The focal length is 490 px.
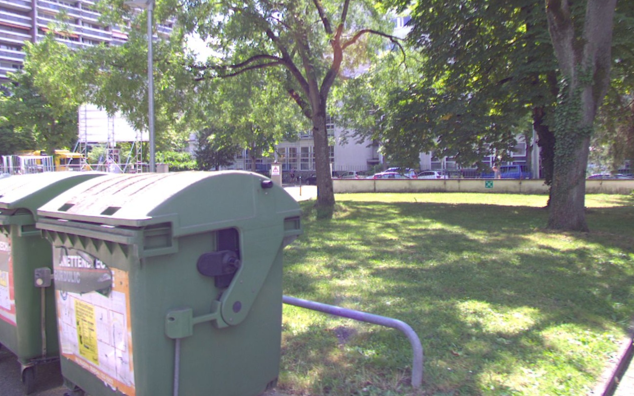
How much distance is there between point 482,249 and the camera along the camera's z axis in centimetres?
785

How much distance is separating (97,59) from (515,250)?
9.81 metres

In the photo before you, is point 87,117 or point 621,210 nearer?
point 621,210

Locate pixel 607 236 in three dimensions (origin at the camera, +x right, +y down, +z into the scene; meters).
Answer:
(4.96, 0.63, 8.84)

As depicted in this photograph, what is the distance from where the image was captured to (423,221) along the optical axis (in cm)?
1221

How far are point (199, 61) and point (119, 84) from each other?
8.96 ft

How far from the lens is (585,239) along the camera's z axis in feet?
27.9

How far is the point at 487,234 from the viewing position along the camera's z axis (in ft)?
30.2

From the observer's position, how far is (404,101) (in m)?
18.2

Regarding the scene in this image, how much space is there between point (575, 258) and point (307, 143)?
2042 inches

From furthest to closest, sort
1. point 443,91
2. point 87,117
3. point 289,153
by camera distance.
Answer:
point 289,153
point 87,117
point 443,91

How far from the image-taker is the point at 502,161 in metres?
15.7

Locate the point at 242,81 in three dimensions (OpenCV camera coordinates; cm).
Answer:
(-258, -393, 1685)

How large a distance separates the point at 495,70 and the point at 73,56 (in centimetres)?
1260

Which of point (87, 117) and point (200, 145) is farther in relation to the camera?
point (200, 145)

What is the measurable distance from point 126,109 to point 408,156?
981 centimetres

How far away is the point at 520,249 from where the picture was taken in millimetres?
7882

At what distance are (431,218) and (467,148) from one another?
13.7ft

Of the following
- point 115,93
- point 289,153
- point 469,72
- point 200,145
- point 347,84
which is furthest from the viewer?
point 289,153

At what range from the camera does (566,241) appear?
8408 millimetres

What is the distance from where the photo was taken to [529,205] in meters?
18.1

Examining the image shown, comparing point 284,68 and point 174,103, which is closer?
point 174,103

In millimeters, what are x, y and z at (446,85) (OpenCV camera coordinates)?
(4610, -3898, 17670)
